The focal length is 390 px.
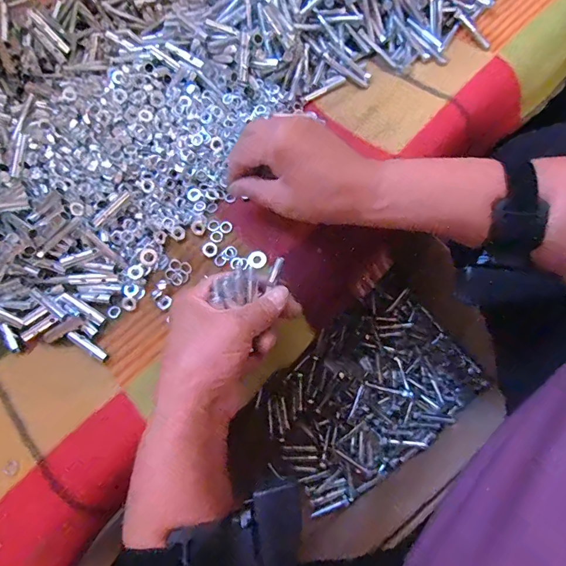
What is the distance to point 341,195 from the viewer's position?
0.975ft

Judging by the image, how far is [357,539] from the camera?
20.42 inches

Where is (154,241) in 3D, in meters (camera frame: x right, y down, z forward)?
(-0.124, -0.041, 0.379)

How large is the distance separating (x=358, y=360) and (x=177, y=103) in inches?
16.18

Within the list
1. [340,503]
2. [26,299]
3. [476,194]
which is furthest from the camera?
[340,503]

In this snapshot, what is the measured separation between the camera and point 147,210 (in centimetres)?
37.8

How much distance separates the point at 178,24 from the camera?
410 mm

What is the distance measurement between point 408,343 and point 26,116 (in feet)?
1.812

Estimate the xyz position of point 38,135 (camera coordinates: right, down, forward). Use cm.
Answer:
(-24.1, -14.6, 38.7)

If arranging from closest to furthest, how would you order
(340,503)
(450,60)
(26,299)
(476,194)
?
(476,194) < (26,299) < (450,60) < (340,503)

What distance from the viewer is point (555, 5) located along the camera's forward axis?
0.446m

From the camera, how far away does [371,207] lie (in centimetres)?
29.9

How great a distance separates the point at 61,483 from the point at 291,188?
0.978 ft

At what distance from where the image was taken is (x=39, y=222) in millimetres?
366

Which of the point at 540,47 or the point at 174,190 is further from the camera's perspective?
the point at 540,47

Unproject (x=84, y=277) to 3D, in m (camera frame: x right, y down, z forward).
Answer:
(-0.186, -0.005, 0.369)

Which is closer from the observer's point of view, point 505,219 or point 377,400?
point 505,219

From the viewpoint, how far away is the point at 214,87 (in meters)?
0.394

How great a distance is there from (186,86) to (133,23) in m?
0.164

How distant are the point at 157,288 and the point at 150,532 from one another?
0.206 m

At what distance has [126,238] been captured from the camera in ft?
1.232

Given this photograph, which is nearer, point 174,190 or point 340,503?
point 174,190

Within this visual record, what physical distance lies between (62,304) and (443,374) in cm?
50.0
